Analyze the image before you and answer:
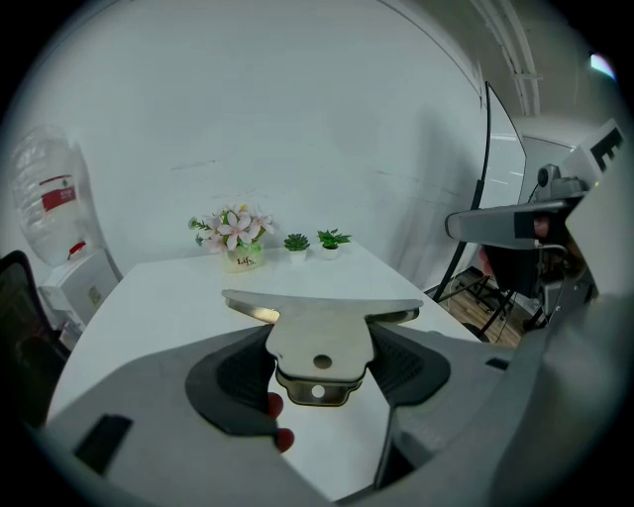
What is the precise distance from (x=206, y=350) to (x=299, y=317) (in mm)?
63

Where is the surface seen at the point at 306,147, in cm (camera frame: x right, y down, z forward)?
(-4.2, -37.2, 46.0)

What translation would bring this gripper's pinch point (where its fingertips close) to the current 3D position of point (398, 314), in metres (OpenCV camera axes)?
(0.062, 0.000, 0.006)

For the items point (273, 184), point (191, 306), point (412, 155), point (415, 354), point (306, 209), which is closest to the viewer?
point (415, 354)

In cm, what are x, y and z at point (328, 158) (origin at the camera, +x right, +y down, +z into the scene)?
(3.6, -35.1, 50.4)

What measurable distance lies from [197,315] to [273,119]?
591mm

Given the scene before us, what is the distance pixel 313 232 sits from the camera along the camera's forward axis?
0.614m

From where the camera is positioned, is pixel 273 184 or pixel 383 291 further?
pixel 273 184

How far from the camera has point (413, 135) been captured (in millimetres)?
563

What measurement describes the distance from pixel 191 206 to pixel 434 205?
1.291 metres

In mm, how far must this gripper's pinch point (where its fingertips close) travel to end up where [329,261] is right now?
370

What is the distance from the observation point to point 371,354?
82mm

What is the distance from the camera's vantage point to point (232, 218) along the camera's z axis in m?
0.286

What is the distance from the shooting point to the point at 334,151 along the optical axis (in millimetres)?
496

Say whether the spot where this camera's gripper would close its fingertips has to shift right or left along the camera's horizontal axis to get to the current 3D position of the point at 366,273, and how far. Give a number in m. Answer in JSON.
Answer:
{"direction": "right", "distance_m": 0.132}

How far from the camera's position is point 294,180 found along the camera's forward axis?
1.638 feet

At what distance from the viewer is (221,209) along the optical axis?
32.6 cm

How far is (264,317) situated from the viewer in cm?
11.3

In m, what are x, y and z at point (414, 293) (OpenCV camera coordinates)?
(0.256, 0.109, 0.353)

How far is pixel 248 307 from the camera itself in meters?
0.115

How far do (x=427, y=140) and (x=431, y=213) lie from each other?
46.8 cm

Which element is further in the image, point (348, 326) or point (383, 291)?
point (383, 291)

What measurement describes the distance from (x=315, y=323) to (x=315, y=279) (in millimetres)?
294

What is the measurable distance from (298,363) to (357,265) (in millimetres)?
413

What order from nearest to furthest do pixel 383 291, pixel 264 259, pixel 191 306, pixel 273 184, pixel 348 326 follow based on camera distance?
1. pixel 348 326
2. pixel 191 306
3. pixel 383 291
4. pixel 264 259
5. pixel 273 184

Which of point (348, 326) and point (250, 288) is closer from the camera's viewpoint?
point (348, 326)

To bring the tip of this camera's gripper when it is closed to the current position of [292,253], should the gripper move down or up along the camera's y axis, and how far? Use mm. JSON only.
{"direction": "up", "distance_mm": 53}
